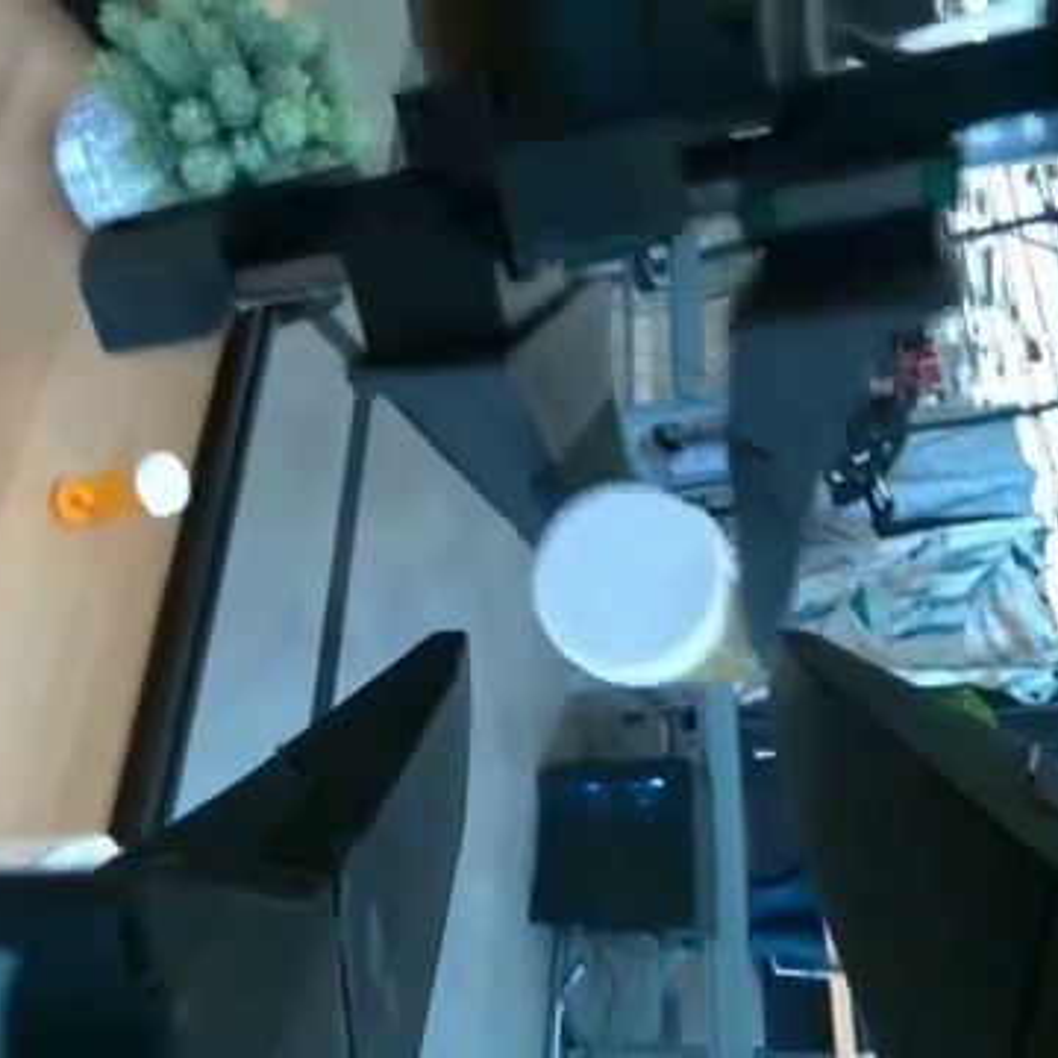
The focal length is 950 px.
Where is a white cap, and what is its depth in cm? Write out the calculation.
Location: (639, 571)
Edge pixels: (611, 683), (655, 488)
Apparent size = √((655 − 611)² + (683 − 488)²) = 200 px
Real size ≈ 3.0 cm
Depth = focal length × real size ÷ apparent size = 950 × 3.0 ÷ 200 = 14.2 cm
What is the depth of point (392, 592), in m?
2.206
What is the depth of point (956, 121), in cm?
13.0
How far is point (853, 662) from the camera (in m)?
0.094
